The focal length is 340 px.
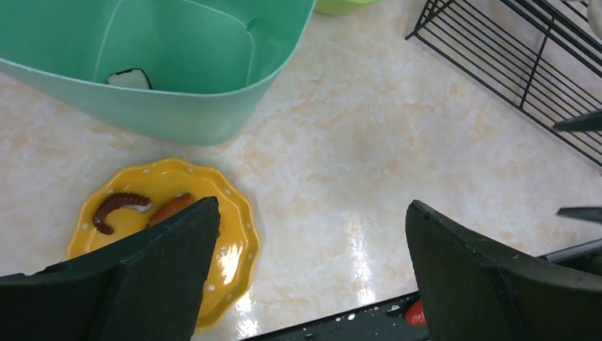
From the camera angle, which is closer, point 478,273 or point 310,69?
point 478,273

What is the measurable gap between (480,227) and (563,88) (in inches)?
11.47

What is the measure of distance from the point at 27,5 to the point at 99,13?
123mm

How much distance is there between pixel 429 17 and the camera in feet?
1.416

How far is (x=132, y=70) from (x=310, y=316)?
358mm

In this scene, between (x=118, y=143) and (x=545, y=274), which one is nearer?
(x=545, y=274)

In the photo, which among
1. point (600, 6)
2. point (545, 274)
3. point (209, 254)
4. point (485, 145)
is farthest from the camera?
point (485, 145)

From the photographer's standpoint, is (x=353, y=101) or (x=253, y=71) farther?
(x=353, y=101)

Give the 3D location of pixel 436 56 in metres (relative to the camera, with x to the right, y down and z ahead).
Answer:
(0.205, -0.172, 0.502)

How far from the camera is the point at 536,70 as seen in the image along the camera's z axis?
54.0 centimetres

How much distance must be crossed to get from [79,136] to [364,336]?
422mm

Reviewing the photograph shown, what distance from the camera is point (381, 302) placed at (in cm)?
45.2

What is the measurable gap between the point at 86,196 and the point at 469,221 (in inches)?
19.81

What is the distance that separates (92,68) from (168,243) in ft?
1.217

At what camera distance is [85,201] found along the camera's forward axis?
0.358 metres

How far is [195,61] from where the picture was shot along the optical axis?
1.365 ft

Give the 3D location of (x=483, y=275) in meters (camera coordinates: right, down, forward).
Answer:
(0.044, 0.025, 0.080)

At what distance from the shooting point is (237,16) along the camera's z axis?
16.79 inches

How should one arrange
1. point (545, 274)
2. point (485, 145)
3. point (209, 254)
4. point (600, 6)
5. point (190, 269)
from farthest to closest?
point (485, 145) > point (600, 6) > point (209, 254) > point (190, 269) > point (545, 274)

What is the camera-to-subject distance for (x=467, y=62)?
513mm

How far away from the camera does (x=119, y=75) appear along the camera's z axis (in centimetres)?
37.3

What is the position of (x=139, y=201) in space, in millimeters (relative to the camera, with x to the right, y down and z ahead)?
(-172, 33, 366)

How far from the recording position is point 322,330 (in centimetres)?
42.9
